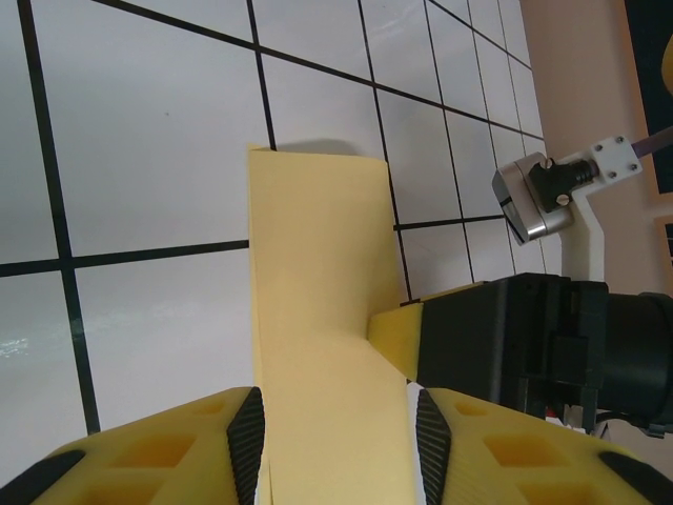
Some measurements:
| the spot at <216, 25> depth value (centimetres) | 20 |
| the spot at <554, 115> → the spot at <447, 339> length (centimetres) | 56 |
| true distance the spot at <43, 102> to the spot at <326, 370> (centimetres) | 17 |
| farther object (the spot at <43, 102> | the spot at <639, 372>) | spot at <639, 372> |
